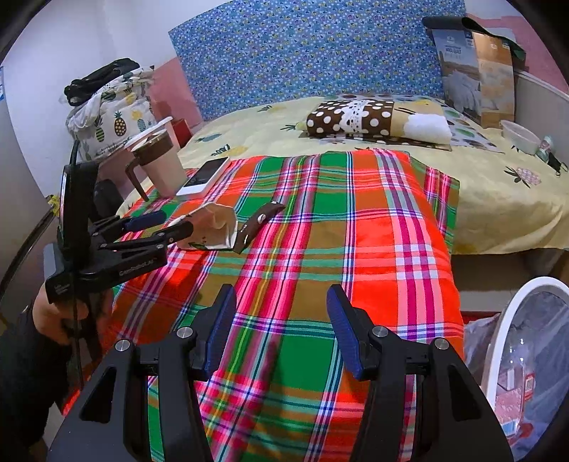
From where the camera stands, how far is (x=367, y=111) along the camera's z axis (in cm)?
37.6

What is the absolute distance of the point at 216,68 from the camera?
2.266ft

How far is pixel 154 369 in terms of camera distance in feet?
0.196

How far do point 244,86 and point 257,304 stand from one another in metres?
0.932

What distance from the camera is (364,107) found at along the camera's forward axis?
1.257ft

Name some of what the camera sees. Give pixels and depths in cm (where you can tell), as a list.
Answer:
- white-rimmed trash bin (505, 338)
- bag (213, 231): 18.6 cm

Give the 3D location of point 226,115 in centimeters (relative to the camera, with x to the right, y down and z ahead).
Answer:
(-23.0, -55.8, 83.8)

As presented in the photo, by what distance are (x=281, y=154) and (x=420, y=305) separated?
415mm

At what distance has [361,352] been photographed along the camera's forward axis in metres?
0.067

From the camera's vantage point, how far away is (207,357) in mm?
64

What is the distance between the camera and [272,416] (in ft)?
0.291

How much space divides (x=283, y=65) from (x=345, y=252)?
2.845ft

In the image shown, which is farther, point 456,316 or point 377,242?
point 377,242

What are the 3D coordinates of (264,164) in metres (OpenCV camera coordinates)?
(-0.017, -0.098, 0.268)

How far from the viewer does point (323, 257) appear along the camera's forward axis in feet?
0.507

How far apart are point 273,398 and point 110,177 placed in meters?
0.947

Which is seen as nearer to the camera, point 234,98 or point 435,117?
point 435,117

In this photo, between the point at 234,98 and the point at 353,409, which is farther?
the point at 234,98
